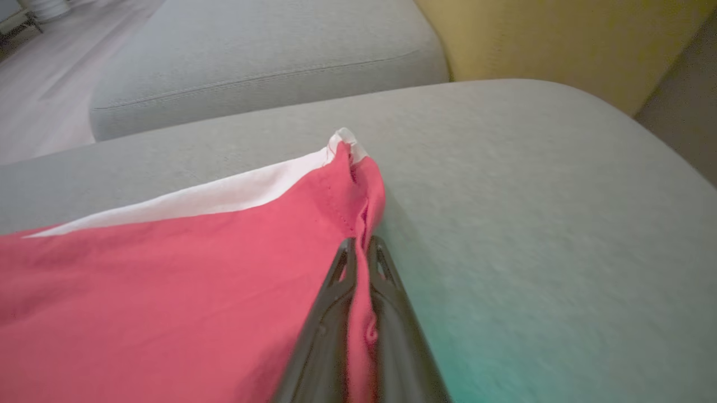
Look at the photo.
The nearer to the camera, of pixel (622, 158) and pixel (296, 190), is pixel (296, 190).
The range from the camera to pixel (226, 230) is 13.9cm.
Out of pixel (459, 313) and pixel (68, 98), closest to the camera is pixel (459, 313).
Along the camera's viewing axis, pixel (115, 67) is 39.9cm out.
A string stretched from pixel (417, 224) to pixel (459, 313) would measure 5.1cm.
The z-distance from the camera to pixel (417, 224) is 15.2cm.
